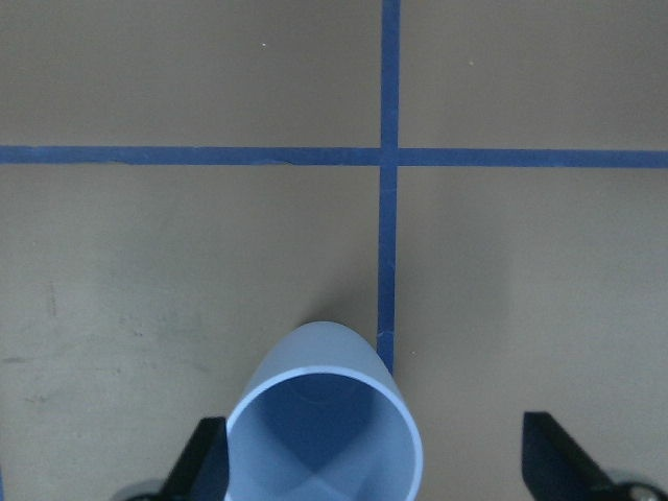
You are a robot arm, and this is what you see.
The range from the camera to point 275,184 is 269 millimetres.
From the lens, point 554,377 is about 287 millimetres away.
The depth of point 33,215 is 270 millimetres.
Point 19,145 has a depth from the camera of 265 millimetres.
The estimated distance from point 554,377 to point 430,275 is 98 millimetres.
distance from point 235,49 to point 19,145 is roughly 130 millimetres
